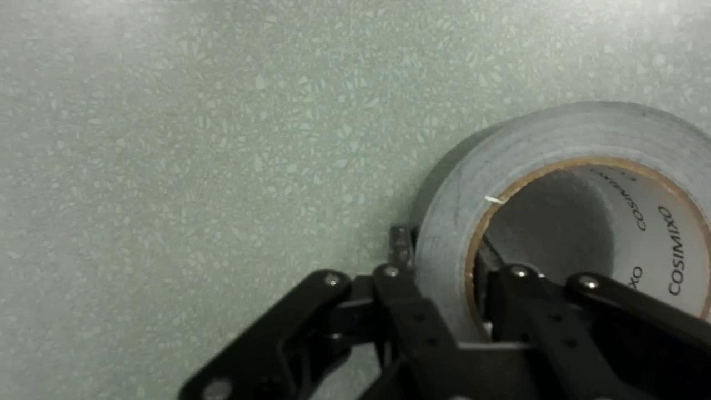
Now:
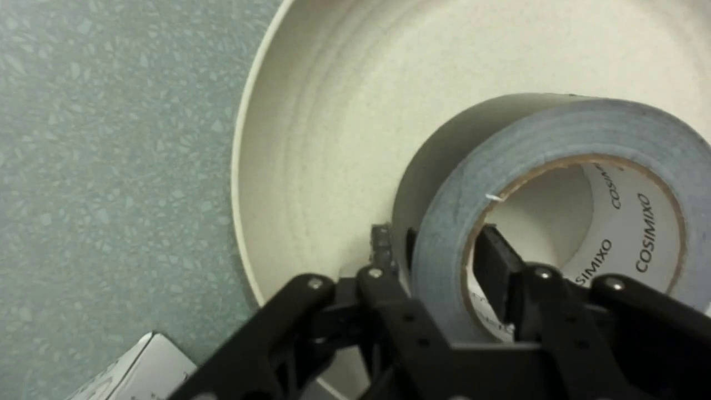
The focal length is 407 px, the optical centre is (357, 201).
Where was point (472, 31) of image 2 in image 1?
out of view
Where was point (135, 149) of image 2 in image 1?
out of view
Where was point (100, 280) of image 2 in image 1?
out of view
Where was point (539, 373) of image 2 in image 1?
on the gripper
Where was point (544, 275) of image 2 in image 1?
on the gripper
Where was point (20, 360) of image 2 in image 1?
out of view
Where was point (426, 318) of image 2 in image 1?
on the gripper
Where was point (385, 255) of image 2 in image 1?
on the gripper
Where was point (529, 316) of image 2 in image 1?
on the gripper
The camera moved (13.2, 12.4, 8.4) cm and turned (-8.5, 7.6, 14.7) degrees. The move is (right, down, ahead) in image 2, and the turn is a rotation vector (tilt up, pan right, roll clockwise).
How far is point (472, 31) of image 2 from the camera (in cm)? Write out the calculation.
Match in image 1: out of view, so can't triangulate
Estimated depth ≈ 17.2 cm
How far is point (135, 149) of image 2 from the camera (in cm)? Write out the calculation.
Match in image 1: out of view, so can't triangulate
Estimated depth ≈ 18.2 cm
